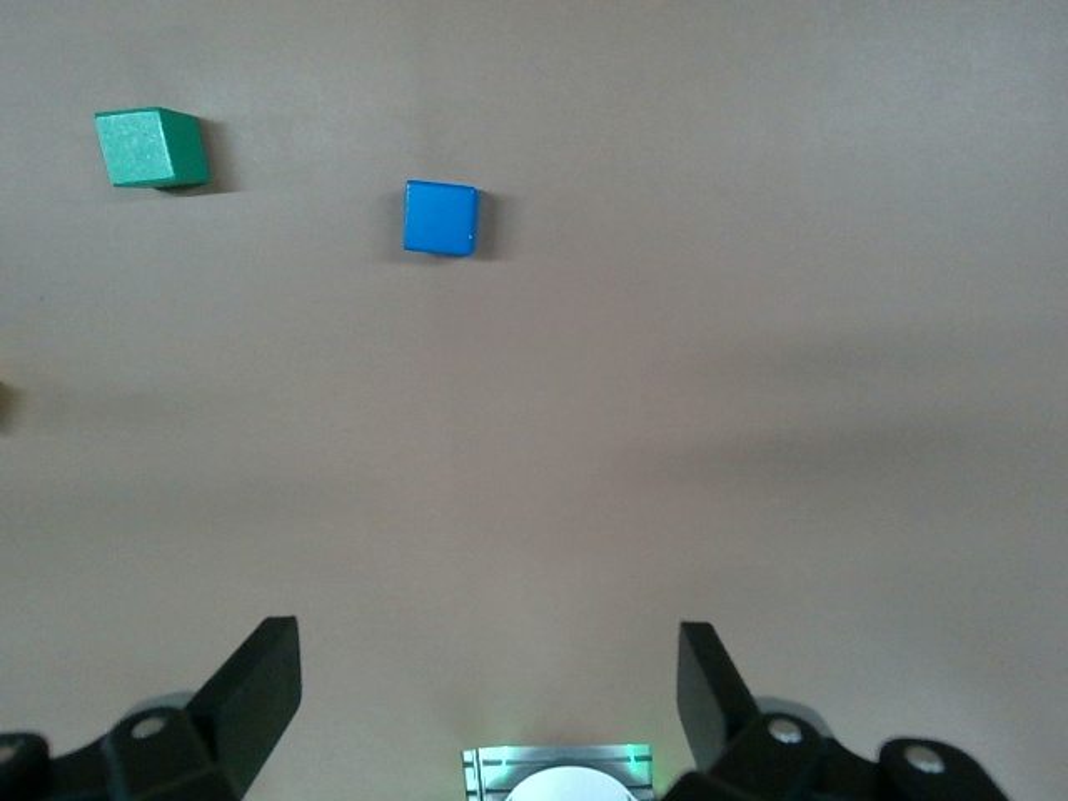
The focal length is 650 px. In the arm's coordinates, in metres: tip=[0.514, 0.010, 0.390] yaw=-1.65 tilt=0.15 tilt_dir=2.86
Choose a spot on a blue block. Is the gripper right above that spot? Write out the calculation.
Blue block: at (439, 209)
Going straight down, the gripper lands at: (533, 354)
Gap right in the image ≈ -0.064 m
Gap up in the image ≈ 0.115 m
Image right, in the arm's axes = (cos(yaw), sin(yaw)) = (cos(-1.65), sin(-1.65)) = (-0.079, -0.997)
Image up, in the arm's axes = (-sin(yaw), cos(yaw)) = (0.997, -0.079)
Move = gap right × image right + gap up × image up = -0.064 × (-0.079, -0.997) + 0.115 × (0.997, -0.079) = (0.120, 0.055) m
New position = tip + move = (0.514, 0.010) + (0.120, 0.055) = (0.634, 0.065) m
Distance to move = √(0.120² + 0.055²) = 0.132 m
Lined up (within 0.02 m)? 0.132 ≥ 0.02, so no
